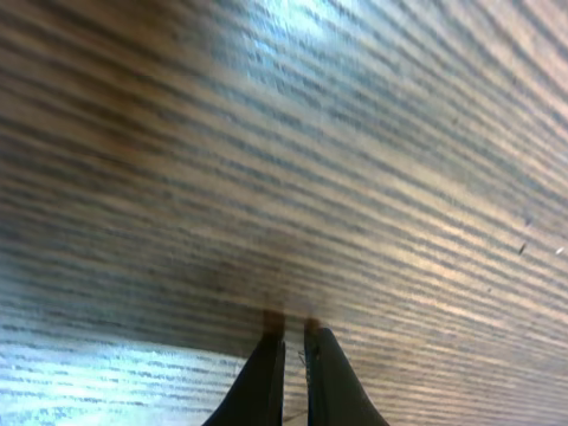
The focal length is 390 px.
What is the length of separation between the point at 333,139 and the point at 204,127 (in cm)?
2.5

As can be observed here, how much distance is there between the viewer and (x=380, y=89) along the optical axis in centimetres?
7.3

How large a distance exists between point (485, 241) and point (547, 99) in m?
0.037

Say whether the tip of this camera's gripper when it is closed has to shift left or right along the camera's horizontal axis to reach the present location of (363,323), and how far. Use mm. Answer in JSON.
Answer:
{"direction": "right", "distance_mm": 21}

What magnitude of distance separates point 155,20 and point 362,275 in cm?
6.8

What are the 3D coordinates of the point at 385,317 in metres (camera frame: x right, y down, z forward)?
(0.027, 0.028, 0.102)

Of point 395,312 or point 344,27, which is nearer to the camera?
point 344,27

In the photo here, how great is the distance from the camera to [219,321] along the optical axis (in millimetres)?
87

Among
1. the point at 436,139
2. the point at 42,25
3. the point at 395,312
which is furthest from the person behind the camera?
the point at 395,312

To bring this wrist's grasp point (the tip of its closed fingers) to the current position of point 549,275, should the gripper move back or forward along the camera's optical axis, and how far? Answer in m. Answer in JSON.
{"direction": "forward", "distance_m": 0.018}

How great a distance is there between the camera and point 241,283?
0.084 metres

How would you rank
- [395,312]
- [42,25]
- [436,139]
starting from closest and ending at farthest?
[42,25]
[436,139]
[395,312]

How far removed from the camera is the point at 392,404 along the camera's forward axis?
12.1 cm

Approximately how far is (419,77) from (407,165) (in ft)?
0.059

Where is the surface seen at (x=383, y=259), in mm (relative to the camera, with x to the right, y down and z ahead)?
(24, 11, 93)

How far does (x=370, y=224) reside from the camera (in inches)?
3.42

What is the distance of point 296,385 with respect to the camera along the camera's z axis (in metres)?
0.068

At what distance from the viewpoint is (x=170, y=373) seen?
0.091 meters

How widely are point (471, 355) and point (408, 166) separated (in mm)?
75

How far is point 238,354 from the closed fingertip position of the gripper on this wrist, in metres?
0.011

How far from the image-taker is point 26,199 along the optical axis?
65 mm

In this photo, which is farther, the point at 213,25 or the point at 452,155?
the point at 452,155

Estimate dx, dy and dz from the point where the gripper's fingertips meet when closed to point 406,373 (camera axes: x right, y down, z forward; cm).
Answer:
(3.7, 1.5, 2.1)

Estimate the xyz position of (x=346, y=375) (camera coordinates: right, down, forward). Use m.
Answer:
(0.011, 0.030, 0.070)

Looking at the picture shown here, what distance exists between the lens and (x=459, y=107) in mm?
80

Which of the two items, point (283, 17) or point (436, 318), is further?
point (436, 318)

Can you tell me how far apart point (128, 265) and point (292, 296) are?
0.121 ft
